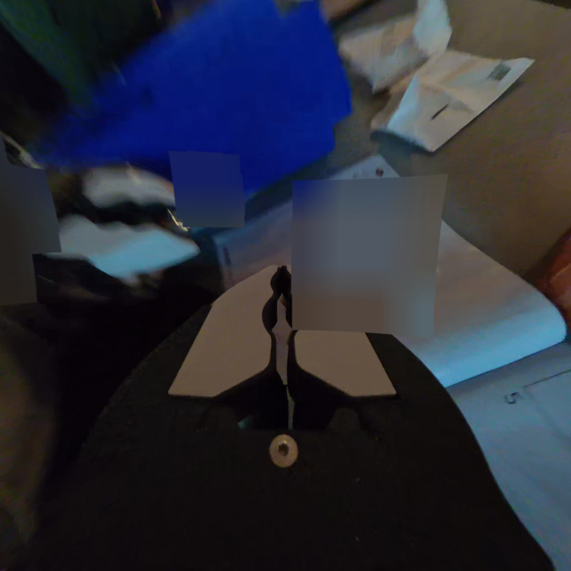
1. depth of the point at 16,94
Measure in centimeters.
about 47.7 centimeters
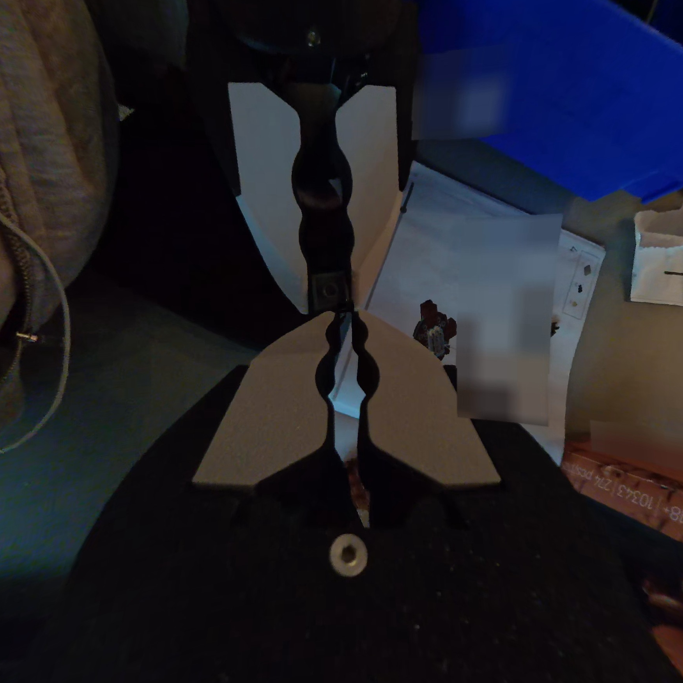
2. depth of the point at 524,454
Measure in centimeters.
about 6.8 centimeters
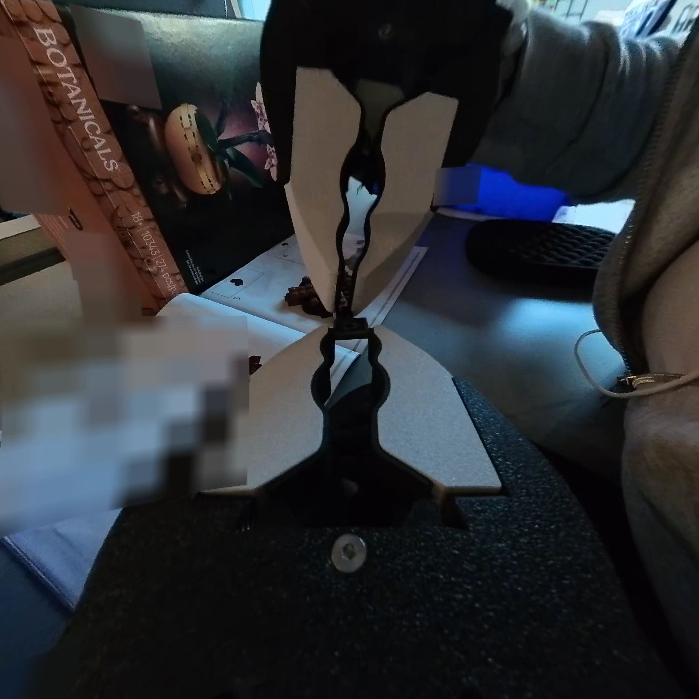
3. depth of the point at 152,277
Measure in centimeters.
about 25.0 centimeters
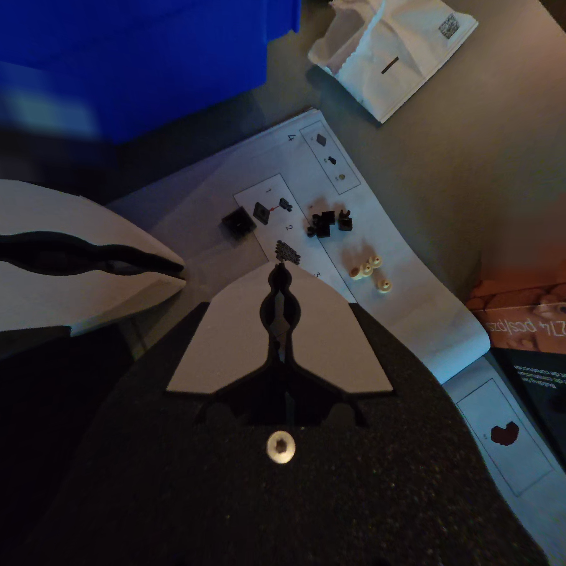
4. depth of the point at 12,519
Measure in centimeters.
about 11.2 centimeters
